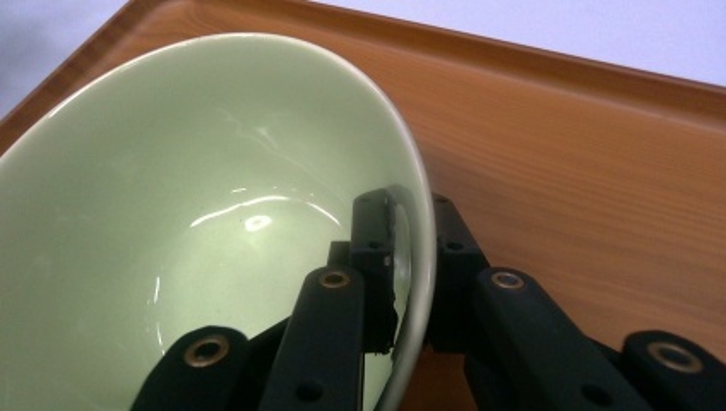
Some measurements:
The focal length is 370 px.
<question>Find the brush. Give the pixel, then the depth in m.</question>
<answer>Brush not visible.</answer>
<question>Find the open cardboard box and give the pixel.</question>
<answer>Not in frame.</answer>
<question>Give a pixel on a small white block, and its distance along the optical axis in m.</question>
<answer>Not visible.</answer>
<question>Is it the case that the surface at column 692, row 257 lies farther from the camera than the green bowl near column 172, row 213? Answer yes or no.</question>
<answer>No.</answer>
